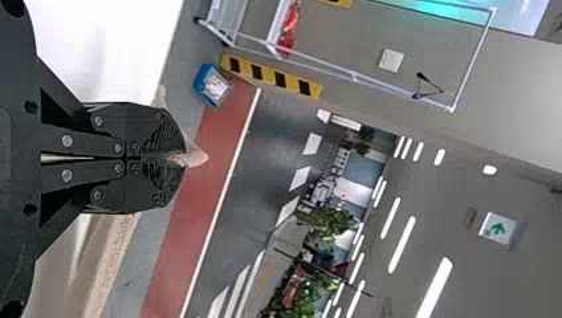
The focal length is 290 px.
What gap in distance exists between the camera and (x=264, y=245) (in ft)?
21.23

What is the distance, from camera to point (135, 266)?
2123 millimetres

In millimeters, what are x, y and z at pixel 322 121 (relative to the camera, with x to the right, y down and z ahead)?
(1107, -974, 7650)

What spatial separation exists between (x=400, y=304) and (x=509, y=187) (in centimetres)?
278.0

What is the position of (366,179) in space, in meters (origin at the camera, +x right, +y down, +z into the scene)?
(4.622, 1.178, 15.551)

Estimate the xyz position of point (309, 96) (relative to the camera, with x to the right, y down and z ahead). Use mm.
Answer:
(198, -431, 2005)

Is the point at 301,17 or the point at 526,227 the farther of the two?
the point at 526,227

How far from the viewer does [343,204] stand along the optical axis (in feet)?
51.92

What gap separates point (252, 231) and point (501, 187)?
11.883 ft

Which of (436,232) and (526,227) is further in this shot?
(436,232)

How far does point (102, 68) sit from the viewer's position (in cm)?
43.1

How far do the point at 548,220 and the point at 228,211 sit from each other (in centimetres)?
308.6

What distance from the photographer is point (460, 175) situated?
432.6 cm

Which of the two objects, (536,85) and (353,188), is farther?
(353,188)

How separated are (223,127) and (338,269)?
5.03 m

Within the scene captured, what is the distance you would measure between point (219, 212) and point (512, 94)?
2.85 meters

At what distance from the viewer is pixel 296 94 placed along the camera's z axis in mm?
2206

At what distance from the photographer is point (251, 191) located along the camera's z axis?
4184 mm

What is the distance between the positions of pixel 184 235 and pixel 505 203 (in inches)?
125.71

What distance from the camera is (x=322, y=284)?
1322.8 cm

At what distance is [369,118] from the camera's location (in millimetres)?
2153

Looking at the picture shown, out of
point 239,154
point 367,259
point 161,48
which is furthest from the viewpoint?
point 367,259

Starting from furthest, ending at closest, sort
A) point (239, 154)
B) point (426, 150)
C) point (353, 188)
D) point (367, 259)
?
point (353, 188) → point (367, 259) → point (426, 150) → point (239, 154)
